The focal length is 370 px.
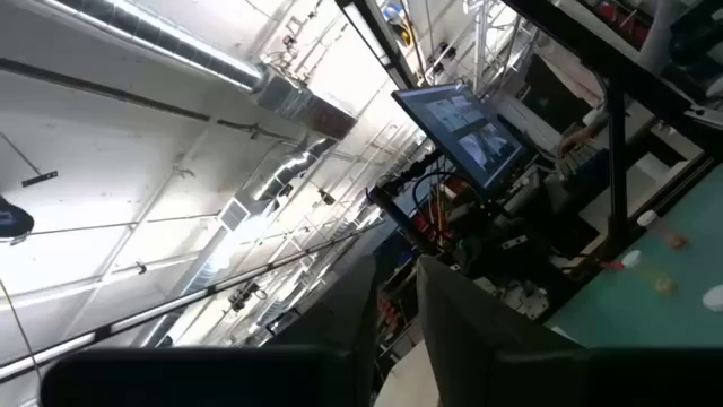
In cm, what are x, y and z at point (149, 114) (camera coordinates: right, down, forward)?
(-153.5, -65.7, 258.9)

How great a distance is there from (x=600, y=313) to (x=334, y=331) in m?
0.508

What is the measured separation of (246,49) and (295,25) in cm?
47.5

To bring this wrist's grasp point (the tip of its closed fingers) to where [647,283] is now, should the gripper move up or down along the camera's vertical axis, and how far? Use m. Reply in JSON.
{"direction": "down", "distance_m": 0.071}

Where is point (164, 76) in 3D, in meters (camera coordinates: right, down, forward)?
(-1.374, -0.894, 2.486)

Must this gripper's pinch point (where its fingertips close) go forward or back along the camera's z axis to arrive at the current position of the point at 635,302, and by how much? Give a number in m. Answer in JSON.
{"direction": "forward", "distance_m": 0.311}

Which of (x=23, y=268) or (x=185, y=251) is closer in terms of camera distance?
(x=23, y=268)

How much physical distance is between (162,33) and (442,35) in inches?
147.62

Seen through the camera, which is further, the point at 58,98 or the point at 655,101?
the point at 58,98

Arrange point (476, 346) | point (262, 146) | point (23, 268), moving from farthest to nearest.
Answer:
point (262, 146) → point (23, 268) → point (476, 346)

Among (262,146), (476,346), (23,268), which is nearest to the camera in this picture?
(476,346)

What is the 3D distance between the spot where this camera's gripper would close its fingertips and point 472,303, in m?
0.037

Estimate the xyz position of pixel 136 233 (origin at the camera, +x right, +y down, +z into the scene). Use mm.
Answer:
(-2031, 236, 3222)

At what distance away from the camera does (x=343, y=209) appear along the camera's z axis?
508.0 centimetres

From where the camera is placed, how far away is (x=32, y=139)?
2.094m

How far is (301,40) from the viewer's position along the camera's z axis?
120.17 inches

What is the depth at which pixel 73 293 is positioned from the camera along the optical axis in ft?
9.987

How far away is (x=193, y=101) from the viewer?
9.271 ft

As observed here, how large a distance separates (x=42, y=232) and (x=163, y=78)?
1.361 meters

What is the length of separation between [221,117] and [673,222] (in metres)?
3.274

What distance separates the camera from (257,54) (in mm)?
2832

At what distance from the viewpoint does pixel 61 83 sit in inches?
79.25

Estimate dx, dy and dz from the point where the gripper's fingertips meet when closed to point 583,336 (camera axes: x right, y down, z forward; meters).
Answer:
(0.262, 0.142, 0.342)

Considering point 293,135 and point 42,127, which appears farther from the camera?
point 293,135

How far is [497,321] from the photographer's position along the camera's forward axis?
66 mm

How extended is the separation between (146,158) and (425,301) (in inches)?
127.93

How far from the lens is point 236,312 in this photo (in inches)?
185.96
